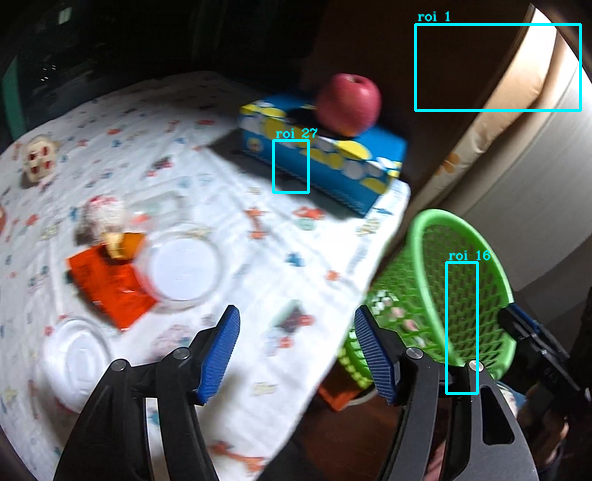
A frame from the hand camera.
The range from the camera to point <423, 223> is 26 centimetres.
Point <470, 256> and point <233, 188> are 41 centimetres apart.
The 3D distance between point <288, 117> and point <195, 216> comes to 17 centimetres.
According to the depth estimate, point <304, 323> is 21 centimetres from the camera.
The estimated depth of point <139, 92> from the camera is 38 centimetres.
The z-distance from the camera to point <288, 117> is 26 centimetres.
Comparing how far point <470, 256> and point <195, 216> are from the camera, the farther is point <470, 256>.
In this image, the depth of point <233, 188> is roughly 28 centimetres.
